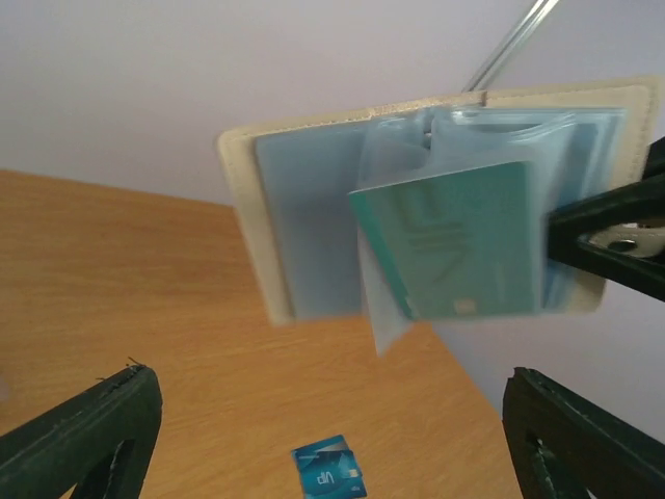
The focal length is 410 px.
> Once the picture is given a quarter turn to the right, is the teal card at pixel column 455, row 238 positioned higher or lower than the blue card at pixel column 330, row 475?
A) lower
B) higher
A
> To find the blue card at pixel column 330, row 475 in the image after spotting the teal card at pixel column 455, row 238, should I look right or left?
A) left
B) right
A
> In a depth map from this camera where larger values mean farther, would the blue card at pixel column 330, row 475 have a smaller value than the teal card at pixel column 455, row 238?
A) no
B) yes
A
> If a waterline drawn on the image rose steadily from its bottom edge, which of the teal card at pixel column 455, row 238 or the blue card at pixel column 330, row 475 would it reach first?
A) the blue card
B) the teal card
A
